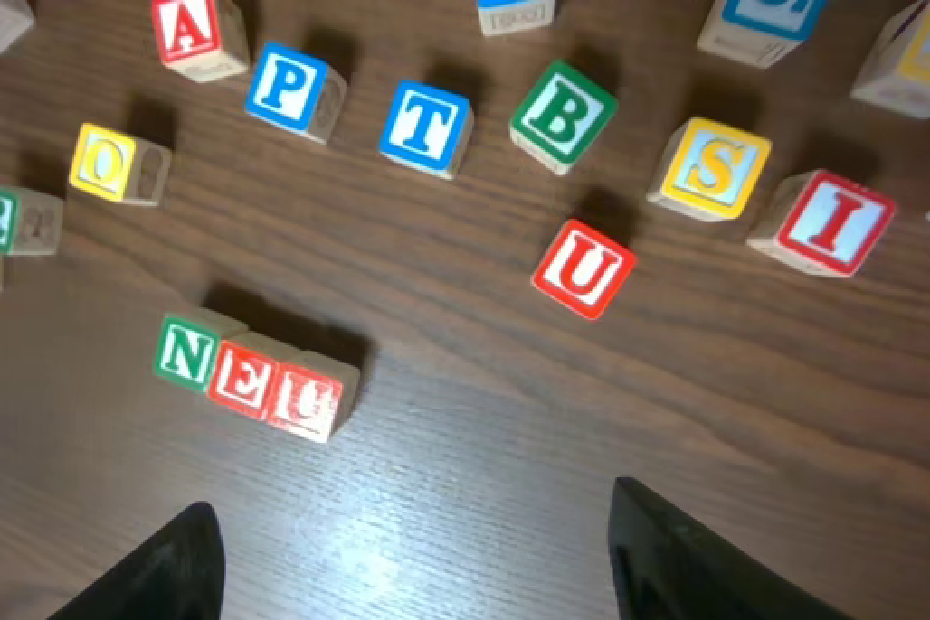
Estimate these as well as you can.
> Which way could the yellow block near [105, 147] slide in the image and risk hitting the red-framed cube near [585, 268], left or right?
Right
> In standard pixel coordinates, does the yellow block near [105, 147] have a smaller x-coordinate than the red-framed cube near [585, 268]?
Yes
